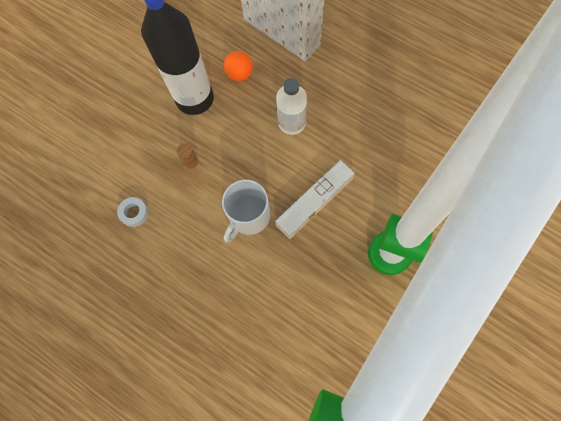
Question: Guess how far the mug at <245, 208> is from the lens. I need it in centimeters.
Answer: 94 centimeters

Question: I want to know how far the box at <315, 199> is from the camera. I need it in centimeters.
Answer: 90 centimeters

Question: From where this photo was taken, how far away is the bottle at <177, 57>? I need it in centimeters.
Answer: 82 centimeters

